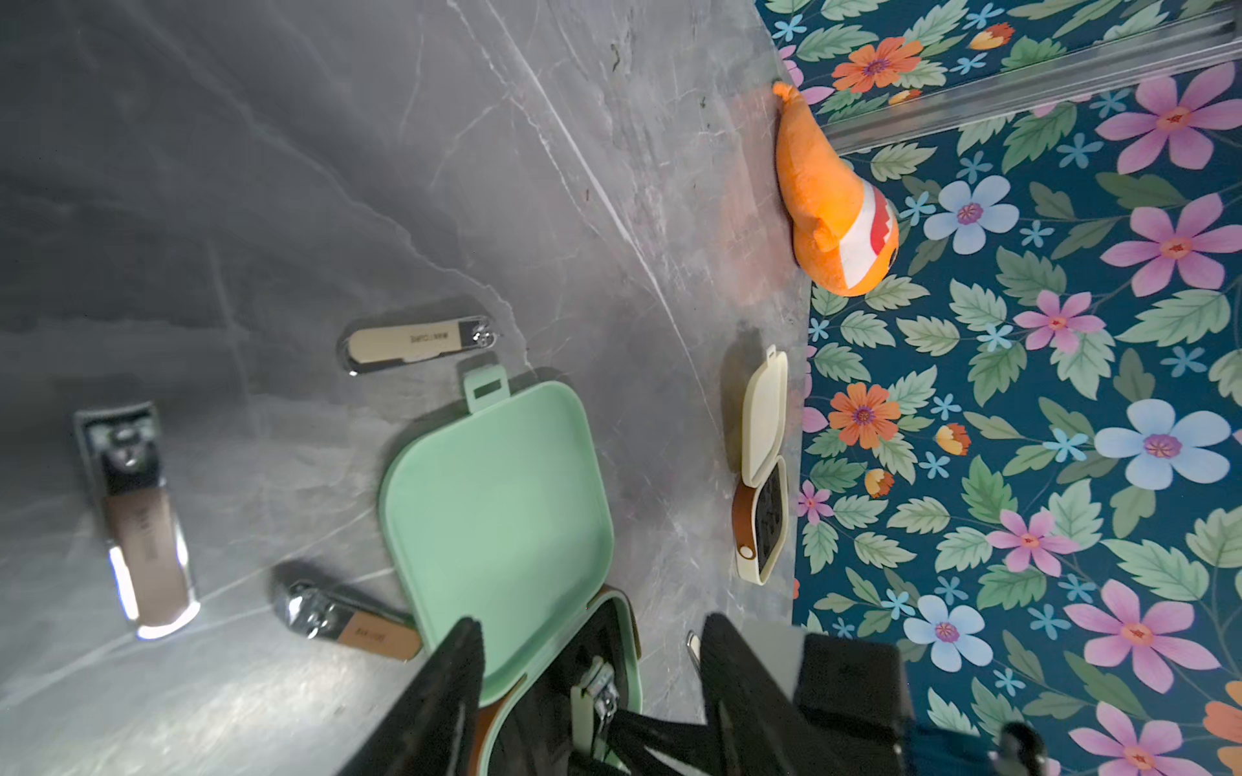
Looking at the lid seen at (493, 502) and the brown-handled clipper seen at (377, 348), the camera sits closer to the brown-handled clipper.
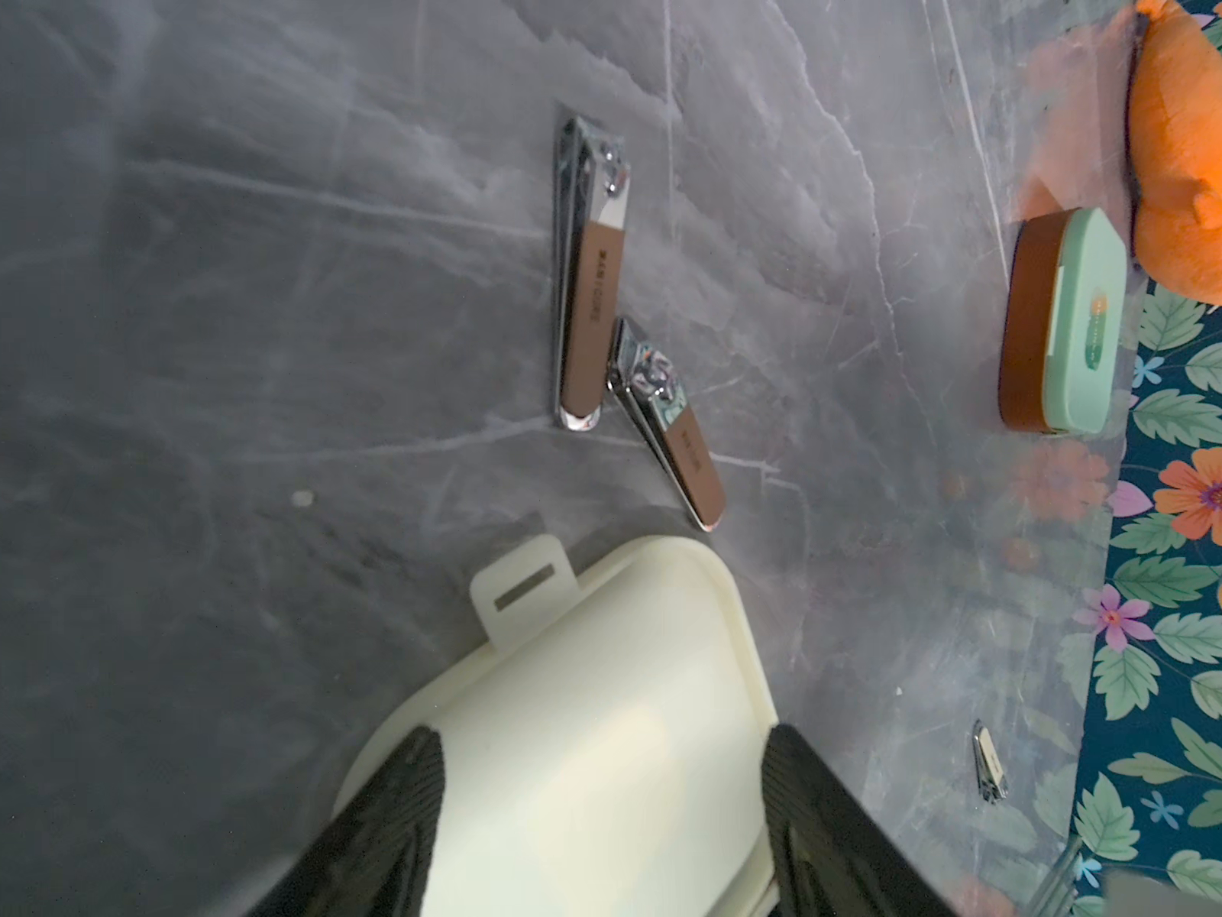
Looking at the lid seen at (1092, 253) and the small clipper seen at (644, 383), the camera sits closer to the small clipper.
